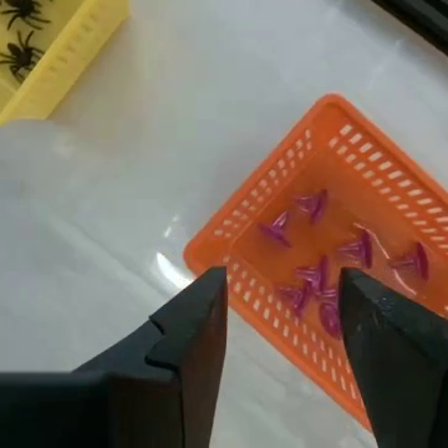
Q1. From the jaws, how far left or right is the black spider near (25, 55) (m)?
A1. left by 0.153 m

Q2. find the forward offset of the black spider near (25, 55) from the fingertips along the tool axis
Measure in m.
A2. ~0.173 m

Q3. Say whether I should move up or down, in my camera's view, to point at the black spider near (25, 55).
A3. up

